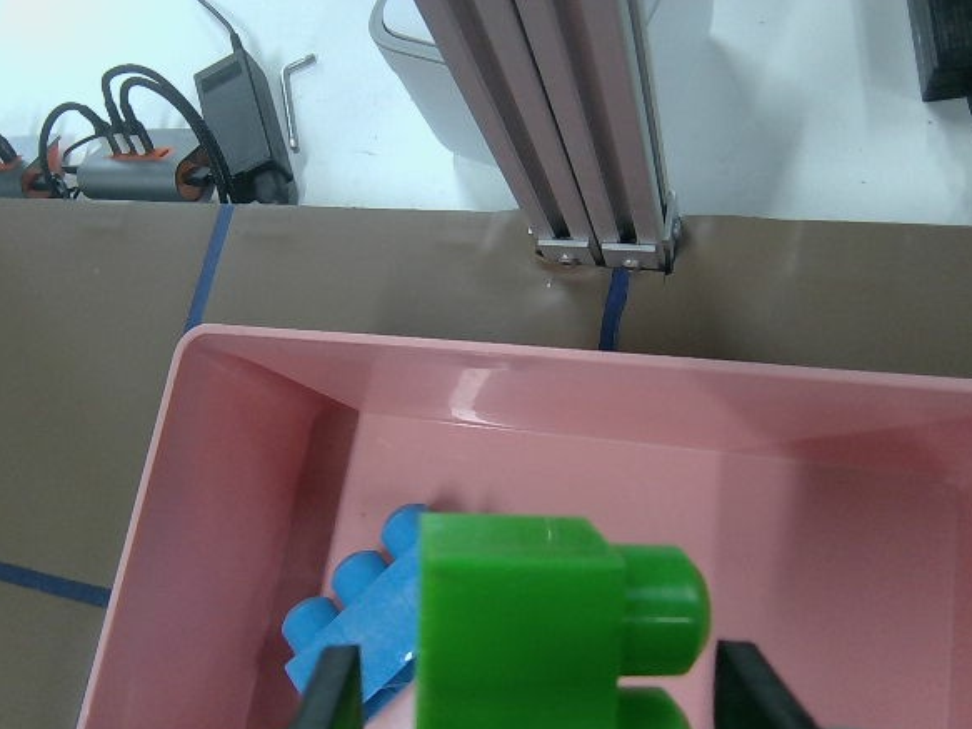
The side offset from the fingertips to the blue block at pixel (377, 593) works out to 5.7cm to the left.
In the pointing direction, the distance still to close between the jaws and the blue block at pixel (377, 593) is 17.8cm.
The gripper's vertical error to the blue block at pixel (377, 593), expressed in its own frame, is 4.9cm down.
